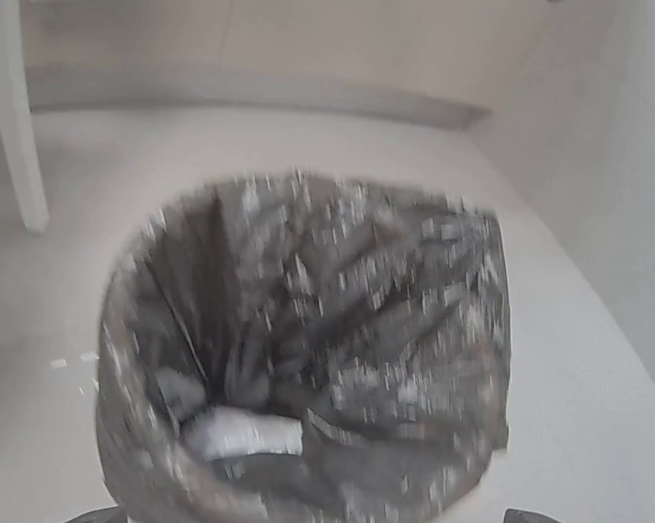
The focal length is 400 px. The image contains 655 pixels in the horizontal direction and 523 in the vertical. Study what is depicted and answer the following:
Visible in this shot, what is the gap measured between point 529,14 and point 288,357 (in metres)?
0.990

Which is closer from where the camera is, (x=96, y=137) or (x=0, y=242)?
(x=0, y=242)

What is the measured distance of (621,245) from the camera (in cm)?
84.5

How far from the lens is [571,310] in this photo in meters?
0.807

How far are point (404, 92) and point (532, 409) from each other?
2.508ft

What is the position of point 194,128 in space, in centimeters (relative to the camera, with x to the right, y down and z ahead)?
(-23.9, -24.7, 70.4)

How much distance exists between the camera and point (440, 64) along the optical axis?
0.872 m

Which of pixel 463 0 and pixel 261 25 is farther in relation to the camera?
pixel 463 0

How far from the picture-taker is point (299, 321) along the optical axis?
11.48 inches

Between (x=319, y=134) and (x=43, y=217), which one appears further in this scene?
(x=319, y=134)

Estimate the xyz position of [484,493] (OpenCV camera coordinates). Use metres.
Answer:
(0.209, 0.294, 0.449)

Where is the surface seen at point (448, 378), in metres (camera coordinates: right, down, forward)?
(0.072, 0.067, 0.226)

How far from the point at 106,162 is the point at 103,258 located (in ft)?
0.638

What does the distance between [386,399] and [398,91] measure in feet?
2.904

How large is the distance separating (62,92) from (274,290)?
24.32 inches

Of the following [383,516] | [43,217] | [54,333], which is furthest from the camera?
[43,217]

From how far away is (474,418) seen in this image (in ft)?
0.673

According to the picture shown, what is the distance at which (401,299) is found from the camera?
26.7 cm

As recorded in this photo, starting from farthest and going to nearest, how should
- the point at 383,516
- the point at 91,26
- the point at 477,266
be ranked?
the point at 91,26
the point at 477,266
the point at 383,516

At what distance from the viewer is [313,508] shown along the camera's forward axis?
0.144 metres

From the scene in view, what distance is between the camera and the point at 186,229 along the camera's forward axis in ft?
0.743

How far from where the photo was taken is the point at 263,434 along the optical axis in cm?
32.3

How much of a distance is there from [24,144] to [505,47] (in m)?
1.004
